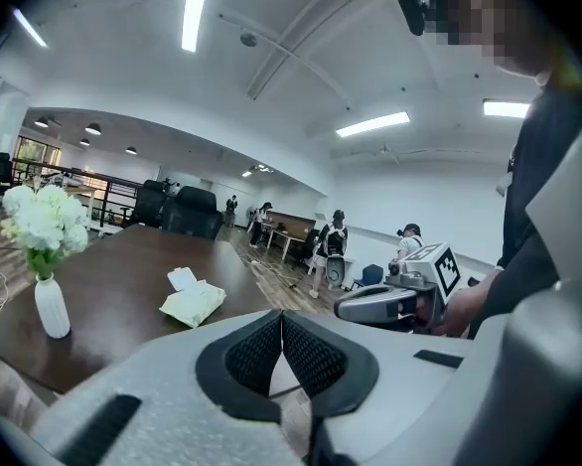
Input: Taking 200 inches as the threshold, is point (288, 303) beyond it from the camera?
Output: no
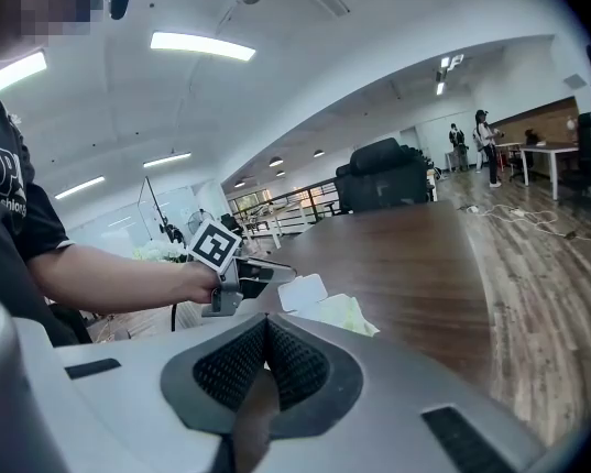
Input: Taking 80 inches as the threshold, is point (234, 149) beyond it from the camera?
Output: yes
